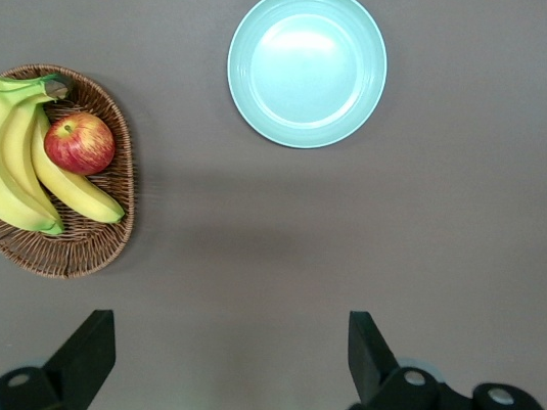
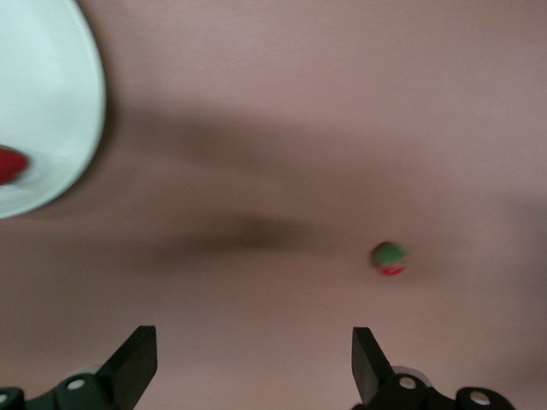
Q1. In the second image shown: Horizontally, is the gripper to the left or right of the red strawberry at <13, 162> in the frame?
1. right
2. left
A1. 1.

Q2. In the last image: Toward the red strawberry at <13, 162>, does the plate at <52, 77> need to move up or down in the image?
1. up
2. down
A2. 2.

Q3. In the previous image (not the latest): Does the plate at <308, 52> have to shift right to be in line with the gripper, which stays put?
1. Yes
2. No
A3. 2.

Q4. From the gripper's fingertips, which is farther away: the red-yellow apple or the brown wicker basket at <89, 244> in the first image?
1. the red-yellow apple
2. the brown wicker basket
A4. 2.

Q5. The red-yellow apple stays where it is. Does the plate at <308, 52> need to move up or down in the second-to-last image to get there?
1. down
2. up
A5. 1.

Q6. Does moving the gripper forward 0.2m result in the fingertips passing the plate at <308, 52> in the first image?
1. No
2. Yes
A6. 1.

